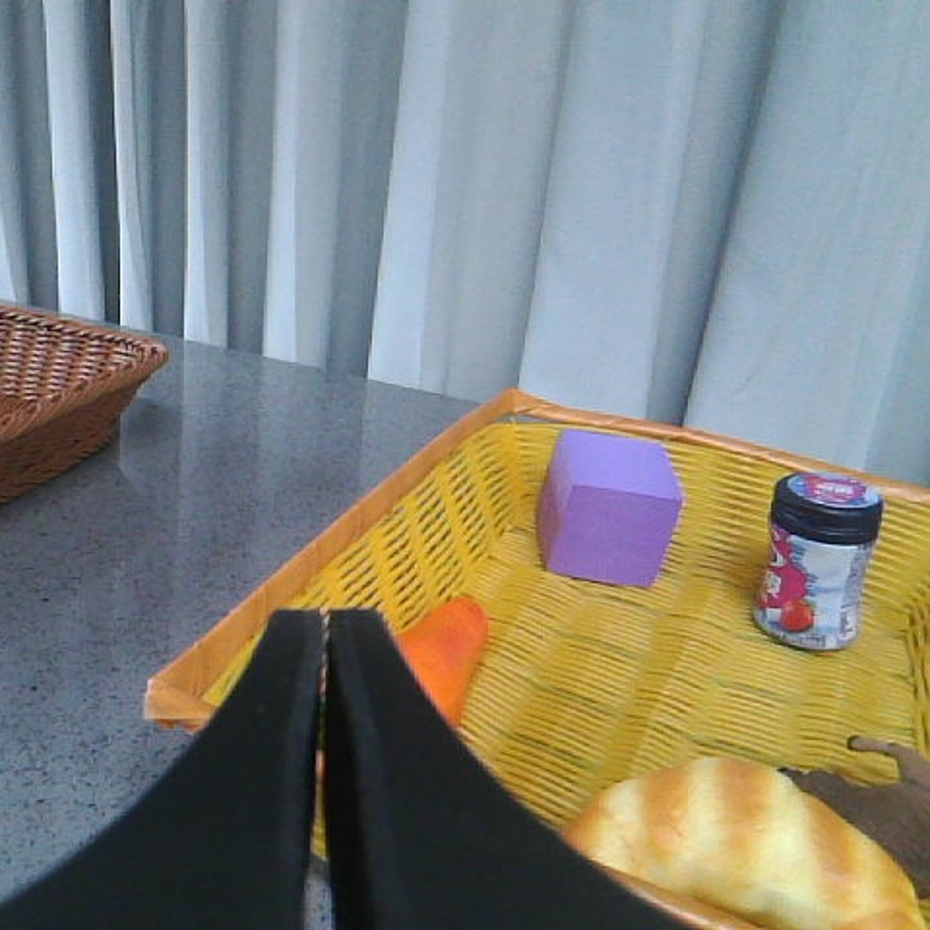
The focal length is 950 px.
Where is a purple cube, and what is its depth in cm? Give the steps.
Pixel: (609, 502)
Edge pixels: (597, 580), (621, 437)
Apparent span = sqrt((621 - 597)^2 + (580 - 437)^2) = 145 px
Physical span ≈ 8.2 cm
Distance from the camera = focal length * physical span / apparent span = 950 * 8.2 / 145 = 53.7 cm
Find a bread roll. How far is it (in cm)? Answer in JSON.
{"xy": [721, 832], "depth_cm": 29.7}
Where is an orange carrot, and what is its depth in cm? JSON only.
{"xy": [440, 648], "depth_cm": 39.4}
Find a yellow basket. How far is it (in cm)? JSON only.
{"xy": [605, 682], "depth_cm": 44.0}
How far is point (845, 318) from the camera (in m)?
0.668
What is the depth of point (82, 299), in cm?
92.8
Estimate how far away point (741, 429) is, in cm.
72.1
